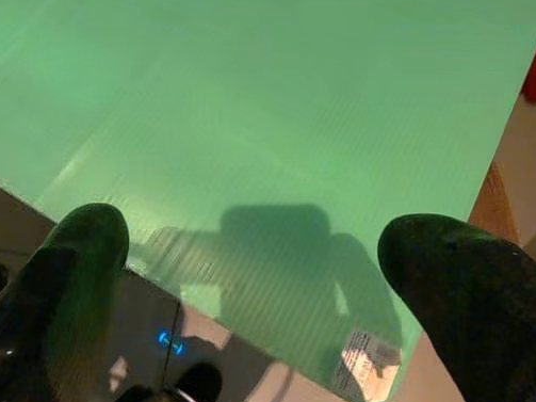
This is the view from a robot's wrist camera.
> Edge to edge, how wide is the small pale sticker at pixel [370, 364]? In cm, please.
2.2
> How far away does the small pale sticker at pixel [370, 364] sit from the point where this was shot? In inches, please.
7.1
